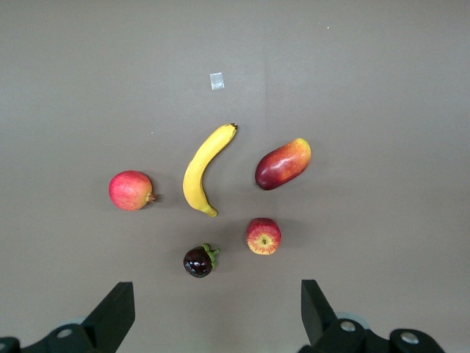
To bring the banana over to the apple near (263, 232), does the robot need to move it down or up in the image?

down

Does the width of the apple fall short of 100 millimetres? Reply YES or NO.

YES

